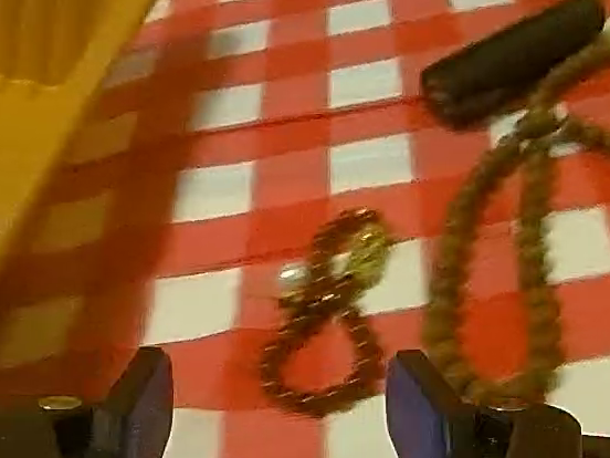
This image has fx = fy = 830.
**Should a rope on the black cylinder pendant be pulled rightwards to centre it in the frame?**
no

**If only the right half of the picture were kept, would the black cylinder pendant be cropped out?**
no

